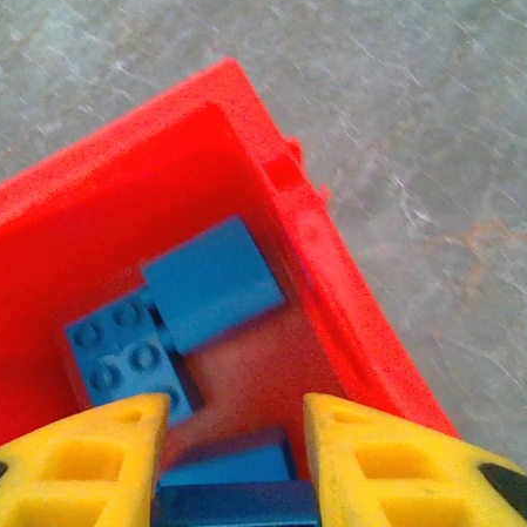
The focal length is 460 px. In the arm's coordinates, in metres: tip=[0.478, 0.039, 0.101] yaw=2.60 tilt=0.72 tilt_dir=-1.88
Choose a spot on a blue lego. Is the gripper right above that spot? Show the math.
Blue lego: at (214, 283)
Spot straight below the gripper: (283, 388)
Gap right in the image ≈ -0.018 m
Gap up in the image ≈ 0.034 m
Image right, in the arm's axes = (cos(yaw), sin(yaw)) = (cos(2.60), sin(2.60)) = (-0.857, 0.516)
Image up, in the arm's axes = (-sin(yaw), cos(yaw)) = (-0.516, -0.857)
Move = gap right · image right + gap up · image up = -0.018 · (-0.857, 0.516) + 0.034 · (-0.516, -0.857) = (-0.002, -0.038) m
New position = tip + move = (0.478, 0.039) + (-0.002, -0.038) = (0.476, 0.001) m
Length of the move = √((-0.002)² + (-0.038)²) = 0.038 m
Lined up (within 0.02 m)? 0.038 ≥ 0.02, so no
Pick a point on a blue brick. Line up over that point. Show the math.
Blue brick: at (122, 359)
Spot straight below the gripper: (283, 388)
Gap right in the image ≈ -0.054 m
Gap up in the image ≈ 0.011 m
Image right, in the arm's axes = (cos(yaw), sin(yaw)) = (cos(2.60), sin(2.60)) = (-0.857, 0.516)
Image up, in the arm's axes = (-sin(yaw), cos(yaw)) = (-0.516, -0.857)
Move = gap right · image right + gap up · image up = -0.054 · (-0.857, 0.516) + 0.011 · (-0.516, -0.857) = (0.041, -0.037) m
New position = tip + move = (0.478, 0.039) + (0.041, -0.037) = (0.519, 0.002) m
Length of the move = √(0.041² + (-0.037)²) = 0.055 m
Already lined up (within 0.02 m)? 0.055 ≥ 0.02, so no
